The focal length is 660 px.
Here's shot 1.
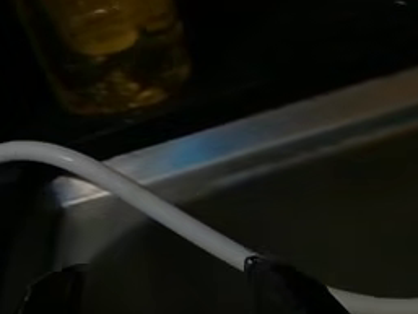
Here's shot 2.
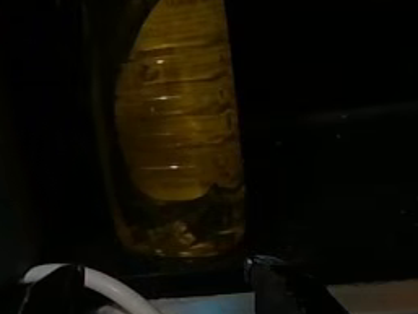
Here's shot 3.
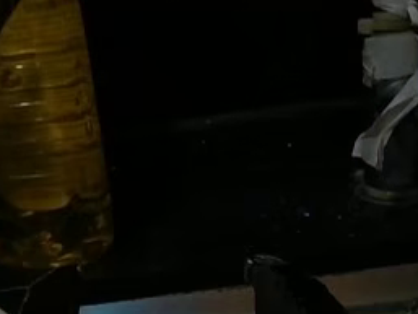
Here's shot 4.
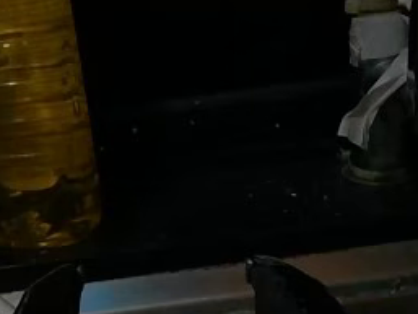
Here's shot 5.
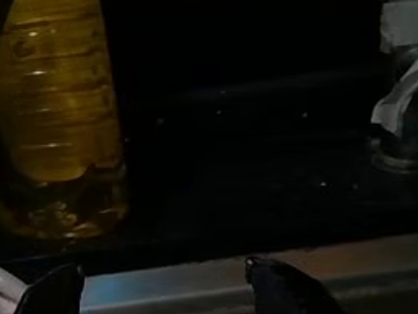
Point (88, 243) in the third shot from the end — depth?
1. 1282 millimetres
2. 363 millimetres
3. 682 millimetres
2.
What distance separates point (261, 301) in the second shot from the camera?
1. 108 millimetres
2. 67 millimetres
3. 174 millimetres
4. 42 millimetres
1.
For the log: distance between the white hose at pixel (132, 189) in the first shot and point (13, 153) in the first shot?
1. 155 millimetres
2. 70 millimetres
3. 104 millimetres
2.
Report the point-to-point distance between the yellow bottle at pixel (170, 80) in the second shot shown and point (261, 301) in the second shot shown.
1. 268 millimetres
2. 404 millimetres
1.
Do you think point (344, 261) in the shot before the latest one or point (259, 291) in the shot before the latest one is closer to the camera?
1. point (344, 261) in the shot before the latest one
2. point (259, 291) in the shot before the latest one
2.
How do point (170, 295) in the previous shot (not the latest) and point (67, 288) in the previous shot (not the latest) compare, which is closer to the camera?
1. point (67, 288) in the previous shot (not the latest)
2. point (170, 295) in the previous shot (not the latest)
1.
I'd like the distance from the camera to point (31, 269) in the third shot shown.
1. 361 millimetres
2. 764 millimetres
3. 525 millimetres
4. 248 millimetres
1.
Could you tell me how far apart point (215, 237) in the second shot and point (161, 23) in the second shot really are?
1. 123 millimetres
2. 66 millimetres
1.
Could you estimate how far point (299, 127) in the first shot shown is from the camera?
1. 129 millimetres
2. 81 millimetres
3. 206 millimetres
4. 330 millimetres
4.
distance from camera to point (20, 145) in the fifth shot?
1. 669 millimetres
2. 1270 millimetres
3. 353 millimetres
3.
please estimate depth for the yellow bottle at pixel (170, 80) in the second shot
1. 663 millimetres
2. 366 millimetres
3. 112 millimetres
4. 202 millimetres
2.
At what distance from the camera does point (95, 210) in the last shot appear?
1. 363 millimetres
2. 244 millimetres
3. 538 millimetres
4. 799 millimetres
1.
